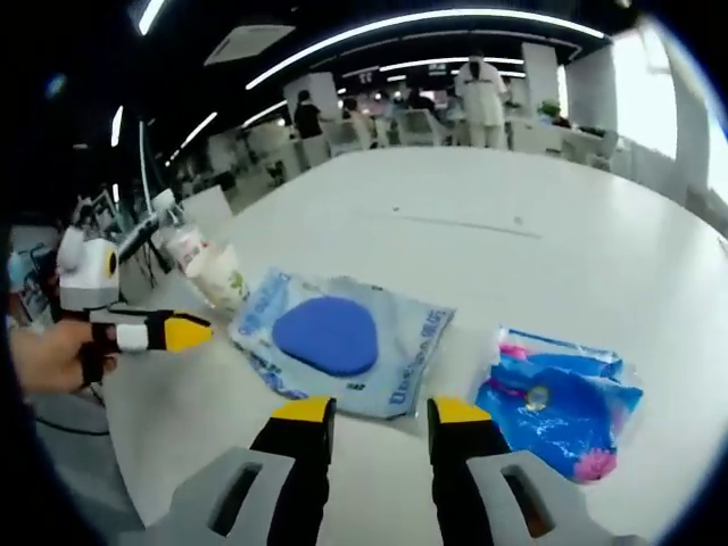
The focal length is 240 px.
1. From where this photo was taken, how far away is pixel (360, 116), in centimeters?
219.7
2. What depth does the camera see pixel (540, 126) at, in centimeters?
188.4
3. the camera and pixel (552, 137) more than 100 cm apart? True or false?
true
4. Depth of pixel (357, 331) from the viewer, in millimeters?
201
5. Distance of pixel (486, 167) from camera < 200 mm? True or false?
false
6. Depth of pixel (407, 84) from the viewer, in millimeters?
2256
